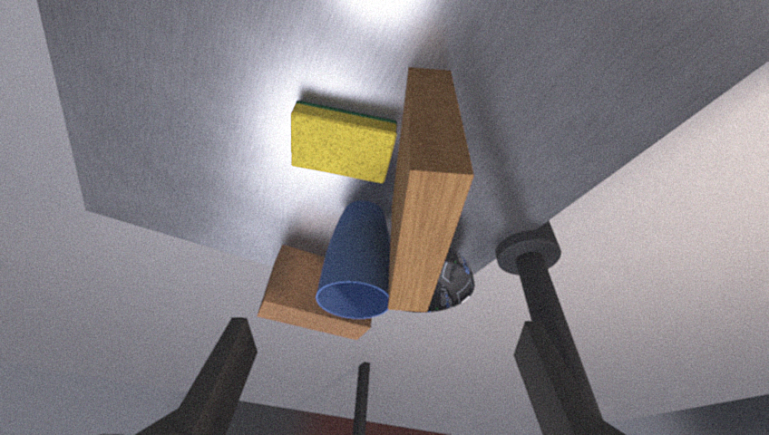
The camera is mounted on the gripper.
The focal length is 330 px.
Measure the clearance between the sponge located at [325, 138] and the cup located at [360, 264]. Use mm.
50
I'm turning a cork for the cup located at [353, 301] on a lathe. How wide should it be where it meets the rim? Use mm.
81
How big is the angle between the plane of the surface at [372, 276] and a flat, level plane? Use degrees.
90
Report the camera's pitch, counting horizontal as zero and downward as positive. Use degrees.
43
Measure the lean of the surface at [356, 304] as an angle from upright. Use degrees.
1
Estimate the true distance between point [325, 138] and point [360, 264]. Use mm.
137
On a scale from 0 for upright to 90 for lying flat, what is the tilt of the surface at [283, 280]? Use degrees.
0
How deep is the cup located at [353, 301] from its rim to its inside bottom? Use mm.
128
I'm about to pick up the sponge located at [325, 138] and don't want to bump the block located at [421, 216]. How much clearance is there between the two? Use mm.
5
